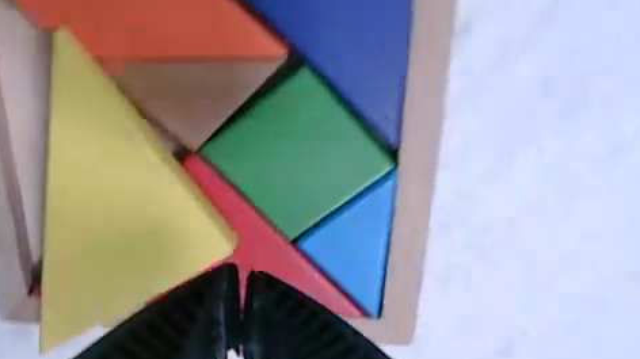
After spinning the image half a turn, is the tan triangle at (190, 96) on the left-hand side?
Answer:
no
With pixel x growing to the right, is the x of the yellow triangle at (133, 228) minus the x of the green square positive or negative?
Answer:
negative
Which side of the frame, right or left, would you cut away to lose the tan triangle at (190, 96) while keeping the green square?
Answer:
left
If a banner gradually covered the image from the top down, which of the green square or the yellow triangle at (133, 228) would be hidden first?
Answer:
the green square
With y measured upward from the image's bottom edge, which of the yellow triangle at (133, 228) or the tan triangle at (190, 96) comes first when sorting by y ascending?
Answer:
the yellow triangle
